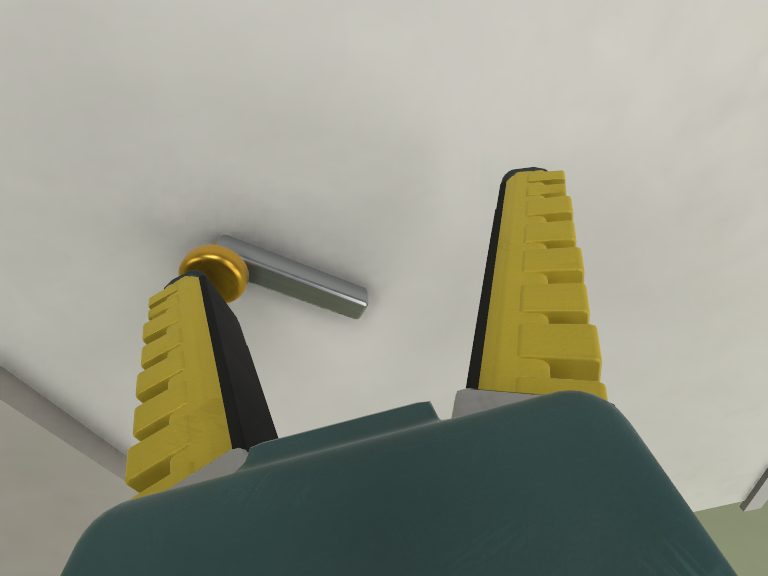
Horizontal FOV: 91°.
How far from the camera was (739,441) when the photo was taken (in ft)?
1.171

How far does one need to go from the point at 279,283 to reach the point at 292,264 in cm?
1.2

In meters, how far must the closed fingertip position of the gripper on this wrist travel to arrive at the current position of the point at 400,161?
0.055

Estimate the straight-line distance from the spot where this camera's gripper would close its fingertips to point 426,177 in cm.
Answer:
5.9

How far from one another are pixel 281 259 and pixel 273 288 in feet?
0.049

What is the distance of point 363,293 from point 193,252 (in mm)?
84

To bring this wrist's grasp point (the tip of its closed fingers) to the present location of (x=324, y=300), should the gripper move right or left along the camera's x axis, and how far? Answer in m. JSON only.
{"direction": "left", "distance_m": 0.021}

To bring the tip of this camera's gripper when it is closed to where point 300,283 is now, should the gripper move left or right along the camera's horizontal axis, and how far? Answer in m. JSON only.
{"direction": "left", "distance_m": 0.031}

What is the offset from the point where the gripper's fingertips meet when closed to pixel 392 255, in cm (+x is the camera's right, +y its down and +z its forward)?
(1.4, -0.5, 5.7)

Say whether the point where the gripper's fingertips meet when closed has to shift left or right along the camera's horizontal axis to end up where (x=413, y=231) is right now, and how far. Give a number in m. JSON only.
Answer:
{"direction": "right", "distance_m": 0.025}

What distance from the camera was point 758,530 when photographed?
1.028 m

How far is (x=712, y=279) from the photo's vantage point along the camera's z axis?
0.229m

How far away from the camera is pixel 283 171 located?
16.5 centimetres

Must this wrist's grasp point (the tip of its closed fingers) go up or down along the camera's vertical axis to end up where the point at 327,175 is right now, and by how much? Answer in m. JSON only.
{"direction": "up", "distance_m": 0.038}

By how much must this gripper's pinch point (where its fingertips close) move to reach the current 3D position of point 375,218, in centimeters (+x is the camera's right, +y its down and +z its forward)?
(0.6, -2.2, 4.3)

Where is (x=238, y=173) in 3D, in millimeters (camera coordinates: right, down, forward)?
(-64, -50, 164)

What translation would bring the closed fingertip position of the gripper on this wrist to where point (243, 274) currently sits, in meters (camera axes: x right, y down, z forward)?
(-0.051, 0.006, 0.023)

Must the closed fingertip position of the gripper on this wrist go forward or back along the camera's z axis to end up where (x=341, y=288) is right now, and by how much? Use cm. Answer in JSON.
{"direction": "forward", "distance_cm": 5.5}

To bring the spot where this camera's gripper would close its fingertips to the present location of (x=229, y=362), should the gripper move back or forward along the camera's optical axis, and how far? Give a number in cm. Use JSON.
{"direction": "back", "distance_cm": 4.3}

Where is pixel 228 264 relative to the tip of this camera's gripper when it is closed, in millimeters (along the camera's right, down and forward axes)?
(-55, 2, 17)
